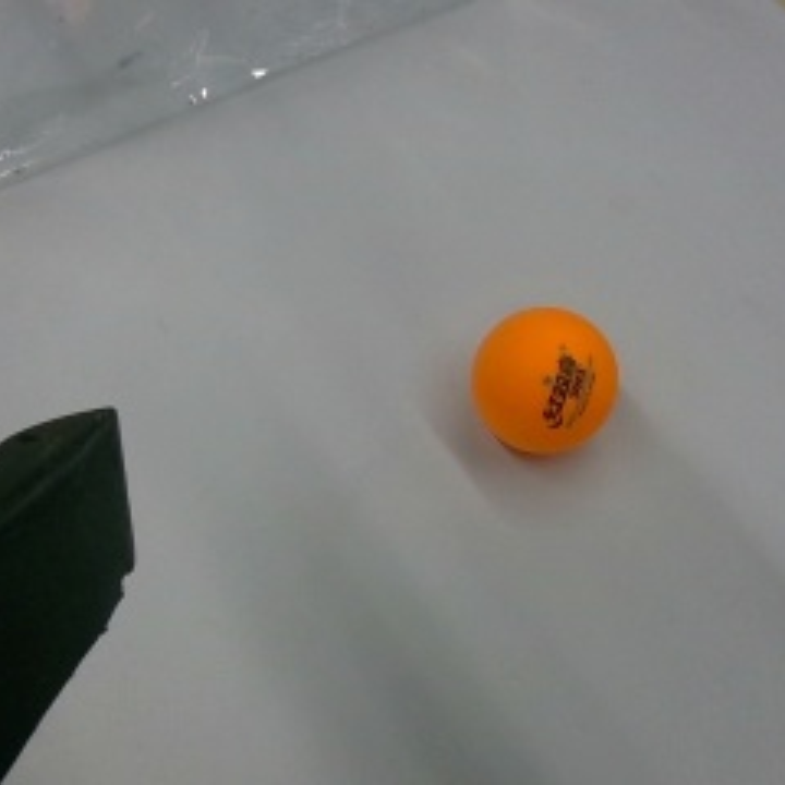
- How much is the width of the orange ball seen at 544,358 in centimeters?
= 3.7
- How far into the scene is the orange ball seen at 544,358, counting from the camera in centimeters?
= 17.9
